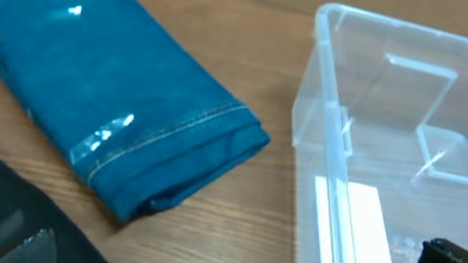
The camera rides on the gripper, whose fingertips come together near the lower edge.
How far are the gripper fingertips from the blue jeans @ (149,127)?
10.9 inches
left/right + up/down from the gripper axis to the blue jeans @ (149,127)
left: 3.3 inches, down: 3.8 inches
